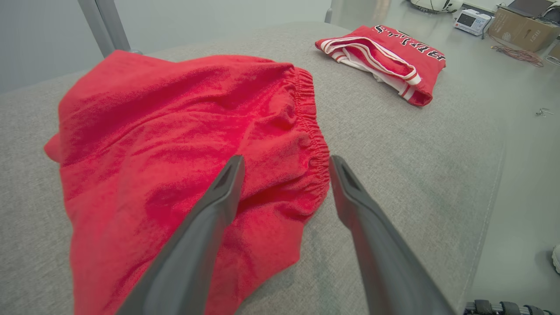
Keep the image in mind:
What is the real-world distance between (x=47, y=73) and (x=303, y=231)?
0.653 metres

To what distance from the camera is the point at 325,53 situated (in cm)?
35.1

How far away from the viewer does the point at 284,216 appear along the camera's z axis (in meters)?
0.135

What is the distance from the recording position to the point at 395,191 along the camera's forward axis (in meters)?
0.183

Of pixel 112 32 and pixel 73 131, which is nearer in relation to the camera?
pixel 73 131

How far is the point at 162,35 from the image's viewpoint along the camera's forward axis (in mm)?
585

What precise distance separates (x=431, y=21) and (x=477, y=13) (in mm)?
425

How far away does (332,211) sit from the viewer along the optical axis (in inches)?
6.42

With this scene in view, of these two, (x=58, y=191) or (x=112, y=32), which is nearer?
(x=58, y=191)

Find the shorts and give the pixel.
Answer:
(175, 131)

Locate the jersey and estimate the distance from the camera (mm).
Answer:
(385, 53), 317 mm

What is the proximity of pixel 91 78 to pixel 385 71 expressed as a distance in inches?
12.42

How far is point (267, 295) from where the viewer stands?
0.125 meters

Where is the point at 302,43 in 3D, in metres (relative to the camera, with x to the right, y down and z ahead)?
(0.039, -0.194, 0.384)

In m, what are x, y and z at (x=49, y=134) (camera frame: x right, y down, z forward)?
(-0.200, -0.015, 0.173)

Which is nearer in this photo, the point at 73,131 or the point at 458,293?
the point at 73,131

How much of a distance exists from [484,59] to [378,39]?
6.592 ft

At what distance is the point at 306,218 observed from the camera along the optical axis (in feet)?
0.481

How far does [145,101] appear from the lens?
128 millimetres
